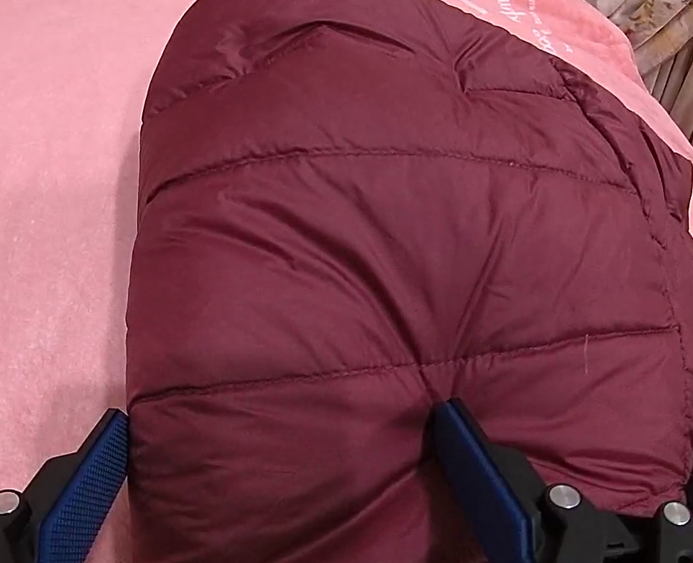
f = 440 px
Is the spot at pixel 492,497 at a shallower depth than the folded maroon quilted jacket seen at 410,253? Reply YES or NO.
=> YES
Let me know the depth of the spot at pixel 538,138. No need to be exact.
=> Roughly 6 inches
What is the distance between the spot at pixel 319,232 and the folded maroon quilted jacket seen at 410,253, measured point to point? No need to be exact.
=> Roughly 1 inch
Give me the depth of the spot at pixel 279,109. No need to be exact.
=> Roughly 5 inches
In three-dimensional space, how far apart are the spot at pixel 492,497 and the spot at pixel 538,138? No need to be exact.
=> Roughly 5 inches
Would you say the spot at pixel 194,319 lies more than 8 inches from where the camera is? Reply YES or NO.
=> NO
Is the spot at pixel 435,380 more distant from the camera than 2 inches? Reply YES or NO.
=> YES
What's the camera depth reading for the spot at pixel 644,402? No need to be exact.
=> Roughly 5 inches
